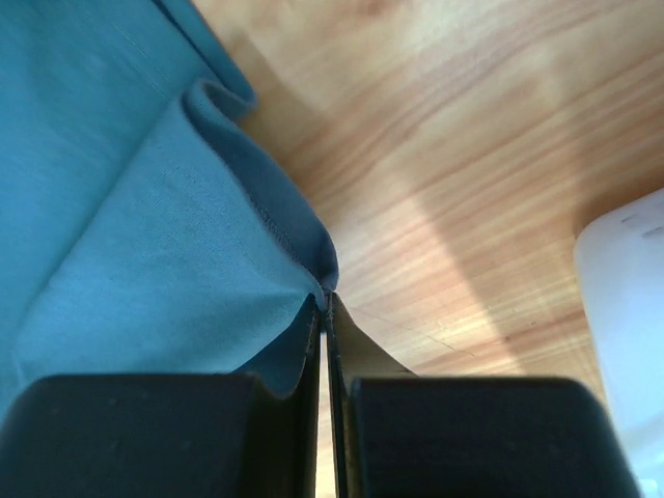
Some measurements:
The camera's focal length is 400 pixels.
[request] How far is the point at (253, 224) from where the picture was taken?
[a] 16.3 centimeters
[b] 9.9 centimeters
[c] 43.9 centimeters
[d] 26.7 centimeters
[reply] [a] 16.3 centimeters
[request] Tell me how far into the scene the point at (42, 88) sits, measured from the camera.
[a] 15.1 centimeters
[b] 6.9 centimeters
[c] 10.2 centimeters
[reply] [a] 15.1 centimeters
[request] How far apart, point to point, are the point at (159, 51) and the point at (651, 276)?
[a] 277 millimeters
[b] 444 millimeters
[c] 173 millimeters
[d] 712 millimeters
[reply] [c] 173 millimeters
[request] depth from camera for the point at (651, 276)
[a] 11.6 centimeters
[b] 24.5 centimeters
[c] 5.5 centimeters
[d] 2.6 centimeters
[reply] [a] 11.6 centimeters
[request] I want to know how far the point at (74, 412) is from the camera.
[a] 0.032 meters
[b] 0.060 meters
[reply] [a] 0.032 meters
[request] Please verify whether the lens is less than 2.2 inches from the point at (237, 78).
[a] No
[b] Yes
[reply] [a] No
